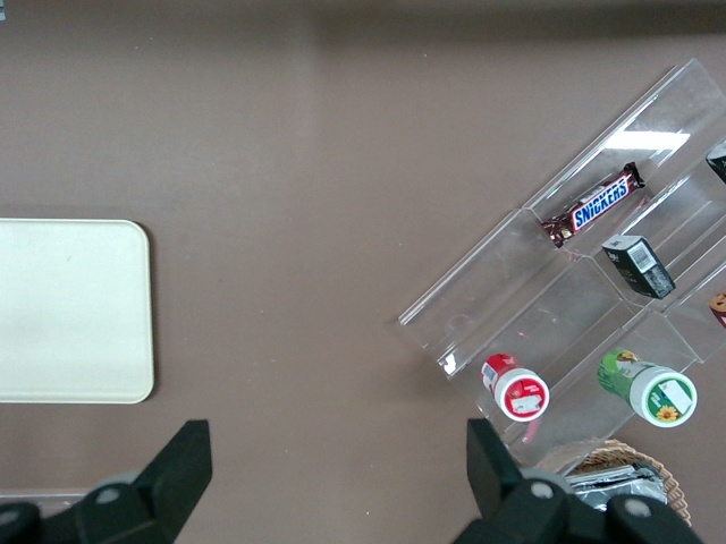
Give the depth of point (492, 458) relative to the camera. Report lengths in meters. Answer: About 0.115 m
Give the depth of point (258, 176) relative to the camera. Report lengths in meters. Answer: About 0.601 m
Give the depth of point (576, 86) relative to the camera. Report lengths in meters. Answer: About 0.593 m
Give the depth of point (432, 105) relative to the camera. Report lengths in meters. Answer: About 0.595 m
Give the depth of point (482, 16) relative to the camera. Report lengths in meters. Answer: About 0.585 m
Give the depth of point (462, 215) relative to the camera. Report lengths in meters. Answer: About 0.608 m
